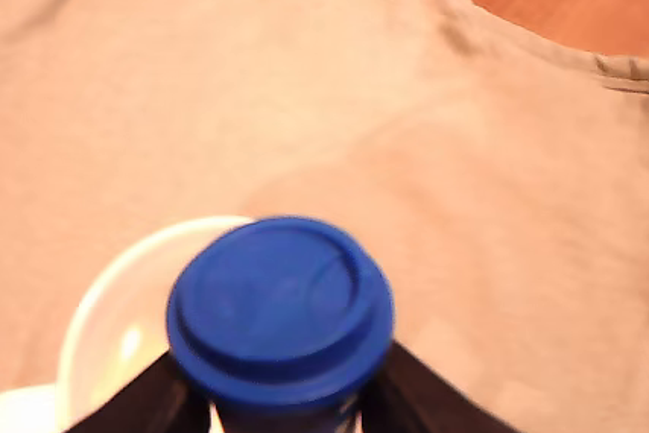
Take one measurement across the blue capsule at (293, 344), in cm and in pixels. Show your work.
Real size ≈ 3.2 cm
Endpoints: (208, 398), (390, 284)
Size in the image = √((390 − 208)² + (398 − 284)²) = 215 px
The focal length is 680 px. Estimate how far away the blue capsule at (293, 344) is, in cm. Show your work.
Depth = focal length × real size / size in the image = 680 × 3.2 / 215 = 10.1 cm
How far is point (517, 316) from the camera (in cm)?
25.8
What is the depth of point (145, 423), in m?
0.090
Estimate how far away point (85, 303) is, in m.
0.175
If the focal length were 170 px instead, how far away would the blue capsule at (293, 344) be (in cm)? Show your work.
Depth = focal length × real size / size in the image = 170 × 3.2 / 215 = 2.5 cm
